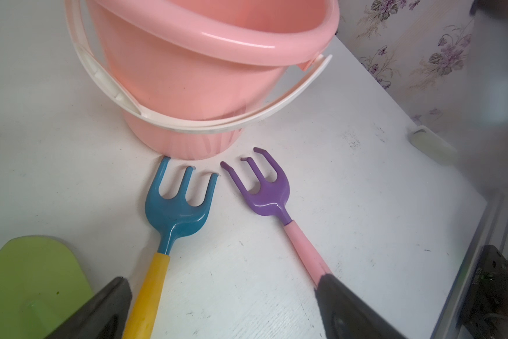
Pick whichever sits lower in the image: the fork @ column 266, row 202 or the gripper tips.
the gripper tips

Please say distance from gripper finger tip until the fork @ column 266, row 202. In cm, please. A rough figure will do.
17 cm

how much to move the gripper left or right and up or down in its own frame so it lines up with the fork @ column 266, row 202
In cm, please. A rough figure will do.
5 cm right, then 6 cm down

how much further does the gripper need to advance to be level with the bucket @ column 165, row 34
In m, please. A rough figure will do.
0.05 m

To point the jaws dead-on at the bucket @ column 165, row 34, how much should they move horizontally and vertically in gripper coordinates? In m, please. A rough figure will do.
0.03 m left, then 0.10 m up

